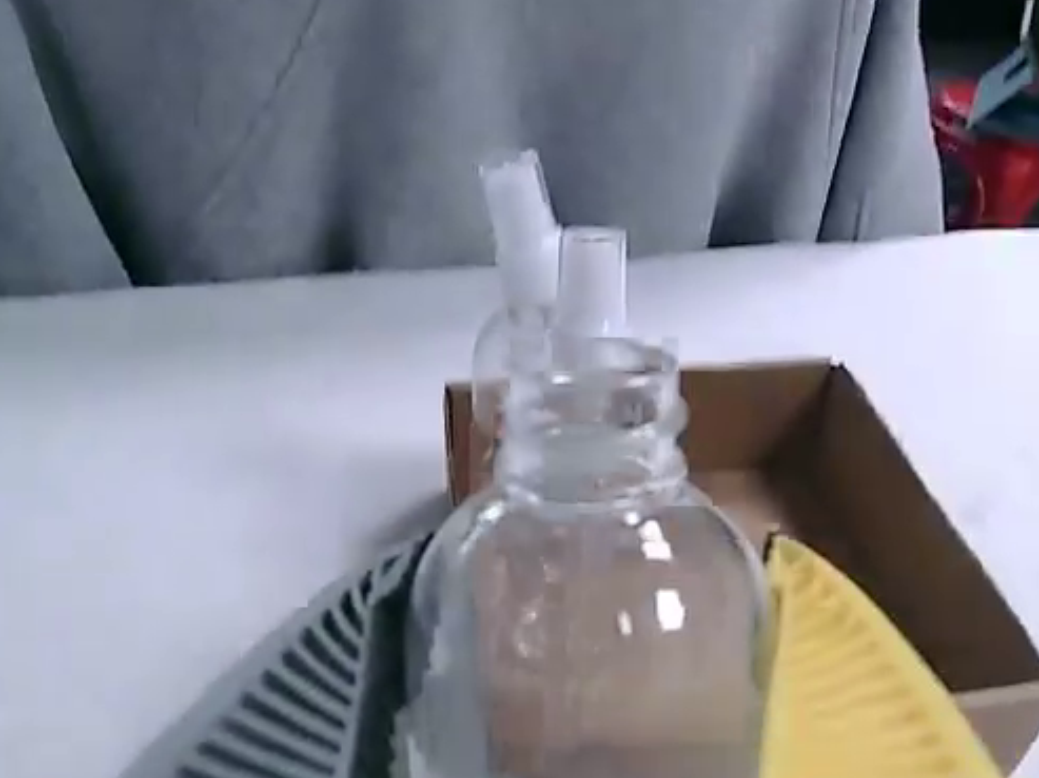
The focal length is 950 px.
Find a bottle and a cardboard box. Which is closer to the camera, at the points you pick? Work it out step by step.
Bottle: pixel (589, 623), depth ~ 10.0 cm
Cardboard box: pixel (789, 445), depth ~ 39.9 cm
Comparison: 10.0 < 39.9
Answer: bottle
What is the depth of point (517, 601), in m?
0.10
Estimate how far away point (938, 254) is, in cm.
54.4
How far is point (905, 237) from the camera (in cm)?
56.5
